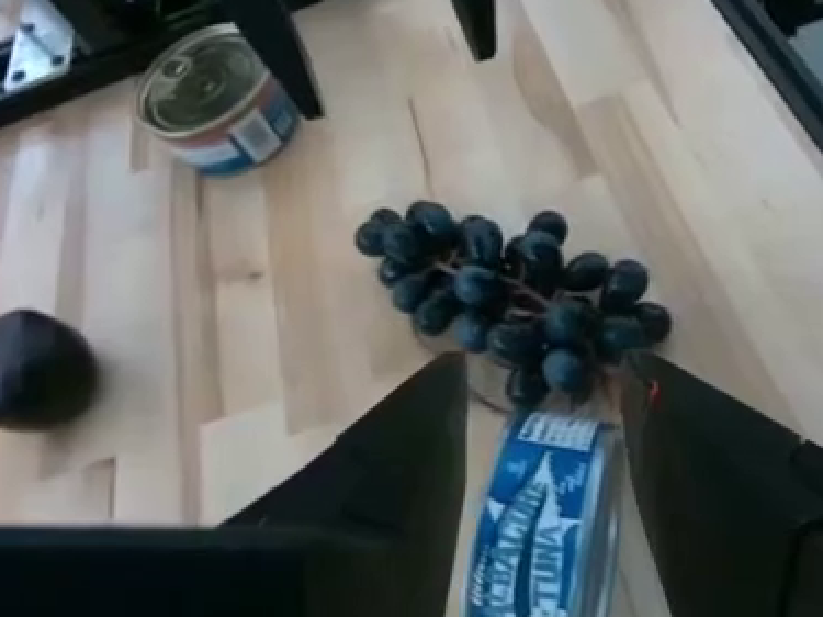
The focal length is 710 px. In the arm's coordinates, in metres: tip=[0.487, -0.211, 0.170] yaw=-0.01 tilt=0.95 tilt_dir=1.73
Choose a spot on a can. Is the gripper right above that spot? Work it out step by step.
Can: pixel (543, 492)
Where the gripper would land: (614, 537)
Offset right in the picture ≈ -0.017 m
Offset up in the picture ≈ 0.009 m
Picture right, in the arm's axes = (cos(yaw), sin(yaw)) = (cos(-0.01), sin(-0.01)) = (1.000, -0.010)
Picture up, in the arm's axes = (-sin(yaw), cos(yaw)) = (0.010, 1.000)
Move = offset right · picture right + offset up · picture up = -0.017 · (1.000, -0.010) + 0.009 · (0.010, 1.000) = (-0.017, 0.009) m
New position = tip + move = (0.487, -0.211) + (-0.017, 0.009) = (0.470, -0.202) m
Distance to move = √((-0.017)² + 0.009²) = 0.019 m
Lined up (within 0.02 m)? 0.019 < 0.02, so yes
